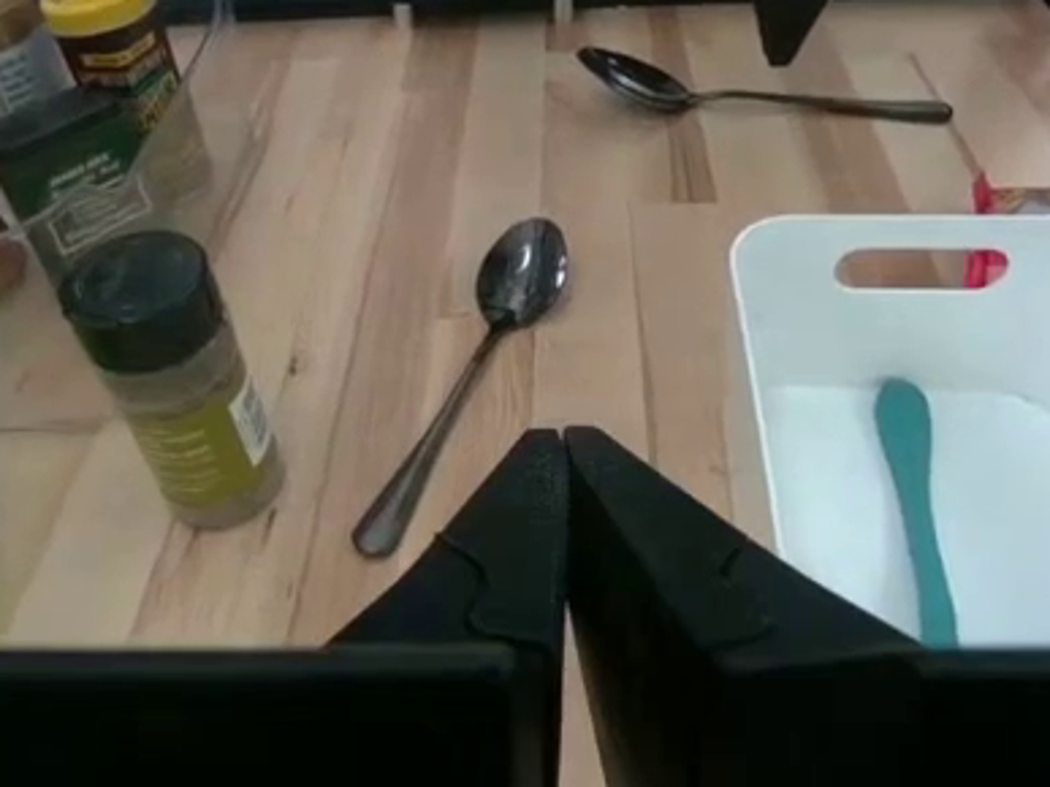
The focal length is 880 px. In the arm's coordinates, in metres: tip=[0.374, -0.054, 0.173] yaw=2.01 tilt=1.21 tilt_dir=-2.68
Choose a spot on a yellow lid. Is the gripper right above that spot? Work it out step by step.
Yellow lid: at (96, 1)
Going straight down, the gripper lands: below the picture
Gap right in the picture ~ -0.190 m
Gap up in the picture ~ 0.315 m
Picture right, in the arm's axes = (cos(yaw), sin(yaw)) = (cos(2.01), sin(2.01)) = (-0.425, 0.905)
Picture up, in the arm's axes = (-sin(yaw), cos(yaw)) = (-0.905, -0.425)
Move = gap right * picture right + gap up * picture up = -0.190 * (-0.425, 0.905) + 0.315 * (-0.905, -0.425) = (-0.204, -0.306) m
New position = tip + move = (0.374, -0.054) + (-0.204, -0.306) = (0.170, -0.360) m
Length of the move = sqrt((-0.204)**2 + (-0.306)**2) = 0.368 m
Lined up (within 0.02 m)? 0.368 >= 0.02, so no
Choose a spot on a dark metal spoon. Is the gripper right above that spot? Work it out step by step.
Dark metal spoon: at (525, 270)
Going straight down, the gripper lands: below the picture
Gap right in the picture ~ -0.007 m
Gap up in the picture ~ 0.231 m
Picture right, in the arm's axes = (cos(yaw), sin(yaw)) = (cos(2.01), sin(2.01)) = (-0.425, 0.905)
Picture up, in the arm's axes = (-sin(yaw), cos(yaw)) = (-0.905, -0.425)
Move = gap right * picture right + gap up * picture up = -0.007 * (-0.425, 0.905) + 0.231 * (-0.905, -0.425) = (-0.206, -0.105) m
New position = tip + move = (0.374, -0.054) + (-0.206, -0.105) = (0.168, -0.159) m
Length of the move = sqrt((-0.206)**2 + (-0.105)**2) = 0.231 m
Lined up (within 0.02 m)? 0.231 >= 0.02, so no
